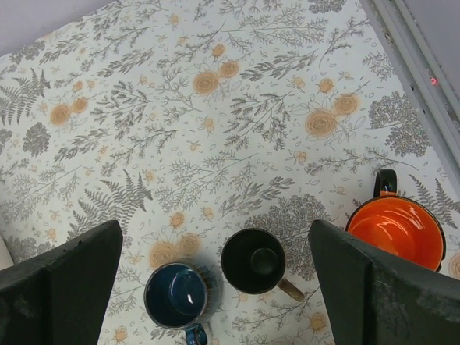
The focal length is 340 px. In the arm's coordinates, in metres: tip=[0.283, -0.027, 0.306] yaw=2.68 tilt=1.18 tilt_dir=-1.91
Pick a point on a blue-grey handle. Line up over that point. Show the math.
Blue-grey handle: pixel (196, 336)
Where the gripper would land: (278, 261)
Error right in the picture: about -0.096 m
Error up in the picture: about -0.079 m
Picture right, in the arm's axes = (cos(yaw), sin(yaw)) = (cos(2.68), sin(2.68)) = (-0.895, 0.445)
Picture up, in the arm's axes = (-sin(yaw), cos(yaw)) = (-0.445, -0.895)
Move = error right * picture right + error up * picture up = -0.096 * (-0.895, 0.445) + (-0.079) * (-0.445, -0.895) = (0.121, 0.028) m
Goal = tip + move = (0.283, -0.027) + (0.121, 0.028) = (0.404, 0.001) m
Distance to move = sqrt(0.121^2 + 0.028^2) = 0.124 m
Lined up before the move (within 0.02 m)? 0.124 >= 0.02, so no
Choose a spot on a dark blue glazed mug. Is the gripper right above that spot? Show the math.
Dark blue glazed mug: pixel (182, 289)
Where the gripper would land: (278, 261)
Error right in the picture: about -0.132 m
Error up in the picture: about -0.029 m
Picture right, in the arm's axes = (cos(yaw), sin(yaw)) = (cos(2.68), sin(2.68)) = (-0.895, 0.445)
Picture up, in the arm's axes = (-sin(yaw), cos(yaw)) = (-0.445, -0.895)
Move = error right * picture right + error up * picture up = -0.132 * (-0.895, 0.445) + (-0.029) * (-0.445, -0.895) = (0.131, -0.033) m
Goal = tip + move = (0.283, -0.027) + (0.131, -0.033) = (0.414, -0.060) m
Distance to move = sqrt(0.131^2 + (-0.033)^2) = 0.135 m
Lined up (within 0.02 m)? 0.135 >= 0.02, so no
